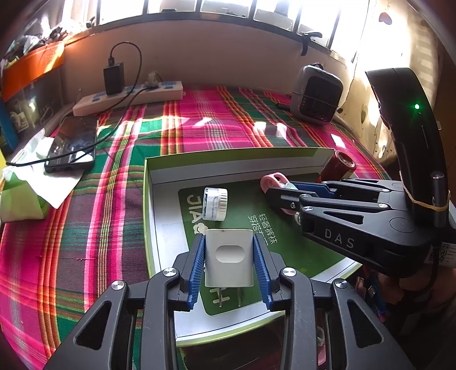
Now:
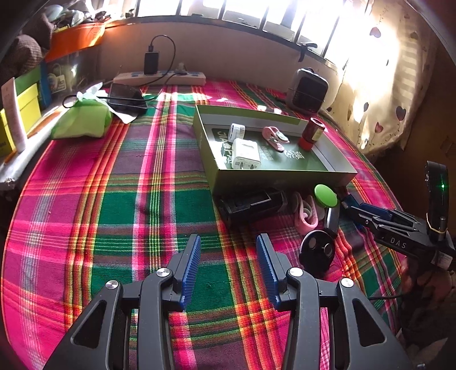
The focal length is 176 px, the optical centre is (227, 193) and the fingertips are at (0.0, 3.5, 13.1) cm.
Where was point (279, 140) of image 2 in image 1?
[288, 194]
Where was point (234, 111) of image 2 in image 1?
[213, 155]
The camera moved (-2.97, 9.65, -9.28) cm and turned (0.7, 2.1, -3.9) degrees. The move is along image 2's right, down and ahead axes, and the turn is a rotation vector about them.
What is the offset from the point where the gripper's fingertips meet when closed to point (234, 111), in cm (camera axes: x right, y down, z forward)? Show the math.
In image 1: (213, 155)
Lens distortion: too large to triangulate
Depth by eye ≈ 26.0 cm
Right of the camera ≈ 1.1 cm
Down from the camera ≈ -13.1 cm
Offset = (right, down, depth) − fingertips = (1.1, -13.1, 26.0) − (0.0, 3.5, 13.1) = (1.1, -16.6, 12.9) cm
Between the fingers? no
